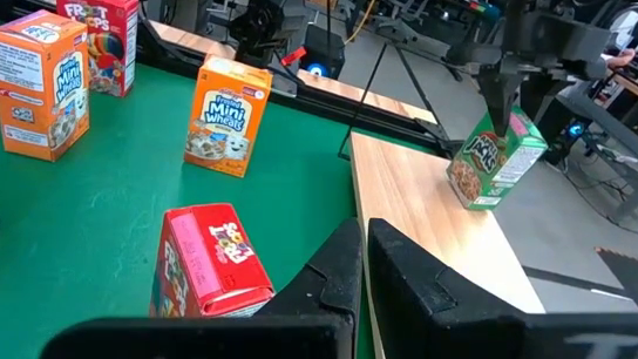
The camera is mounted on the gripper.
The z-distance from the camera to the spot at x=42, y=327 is 26.8 centimeters.
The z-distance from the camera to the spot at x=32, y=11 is 58.9 centimeters.
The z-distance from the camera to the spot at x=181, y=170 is 43.6 centimeters.
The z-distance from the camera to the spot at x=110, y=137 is 44.1 centimeters.
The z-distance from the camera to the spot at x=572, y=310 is 166.7 centimeters.
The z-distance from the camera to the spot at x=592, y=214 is 255.0 centimeters.
